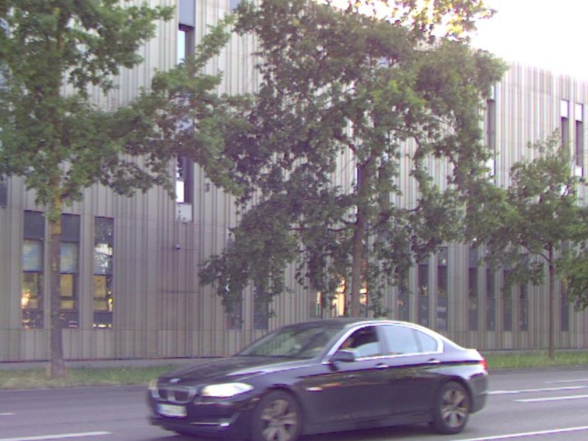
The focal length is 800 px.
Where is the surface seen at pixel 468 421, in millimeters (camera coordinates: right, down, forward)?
(2267, 2615, 11341)

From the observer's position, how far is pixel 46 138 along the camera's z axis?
17911mm

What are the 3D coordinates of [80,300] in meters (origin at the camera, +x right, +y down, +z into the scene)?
(-6.99, 2.51, 25.73)

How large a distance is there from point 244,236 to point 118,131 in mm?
4768

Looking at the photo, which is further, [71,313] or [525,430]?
[71,313]

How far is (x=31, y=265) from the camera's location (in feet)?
81.4

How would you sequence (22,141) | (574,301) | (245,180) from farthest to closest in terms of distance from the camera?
1. (574,301)
2. (245,180)
3. (22,141)

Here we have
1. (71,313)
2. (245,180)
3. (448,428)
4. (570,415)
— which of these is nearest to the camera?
(448,428)

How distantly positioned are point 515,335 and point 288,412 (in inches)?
1380

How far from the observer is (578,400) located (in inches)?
585

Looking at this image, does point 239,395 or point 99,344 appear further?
point 99,344

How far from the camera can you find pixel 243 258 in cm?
2316

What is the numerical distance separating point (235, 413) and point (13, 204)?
17.7 meters

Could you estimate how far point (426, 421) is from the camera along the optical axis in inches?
448

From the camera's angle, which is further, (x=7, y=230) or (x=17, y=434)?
(x=7, y=230)

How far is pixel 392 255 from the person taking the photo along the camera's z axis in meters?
26.7

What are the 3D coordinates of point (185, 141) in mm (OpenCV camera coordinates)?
(-2807, -1949, 20725)

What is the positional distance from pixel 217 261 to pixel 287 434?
623 inches

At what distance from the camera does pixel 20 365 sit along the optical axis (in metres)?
19.5

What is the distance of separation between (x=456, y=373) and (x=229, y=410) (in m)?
3.90

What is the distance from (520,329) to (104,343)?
23812mm

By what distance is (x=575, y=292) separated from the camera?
38201 millimetres

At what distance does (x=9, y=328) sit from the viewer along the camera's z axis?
23803 millimetres
